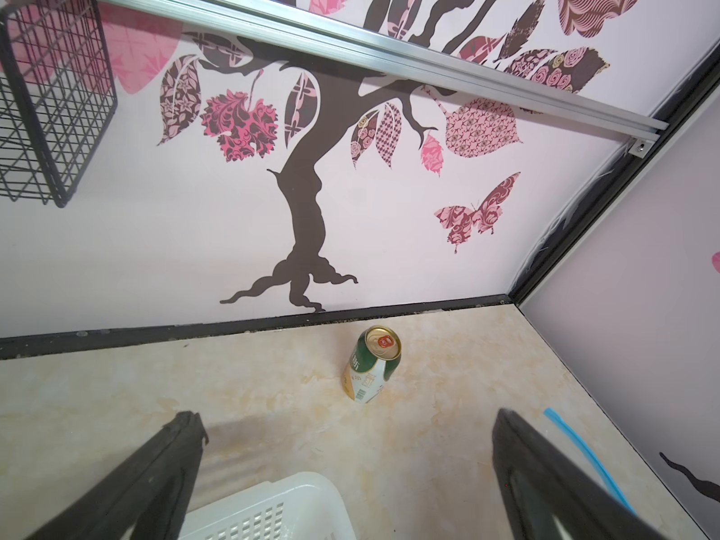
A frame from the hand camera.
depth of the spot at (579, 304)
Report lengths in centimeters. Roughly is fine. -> 72 centimeters
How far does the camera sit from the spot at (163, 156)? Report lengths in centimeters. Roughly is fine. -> 33 centimeters
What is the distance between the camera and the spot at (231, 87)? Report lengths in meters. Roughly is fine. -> 0.31 meters
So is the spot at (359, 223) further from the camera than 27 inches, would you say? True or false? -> False
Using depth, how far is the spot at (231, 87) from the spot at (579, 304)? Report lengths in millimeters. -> 801 millimeters
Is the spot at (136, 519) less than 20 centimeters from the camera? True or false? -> True
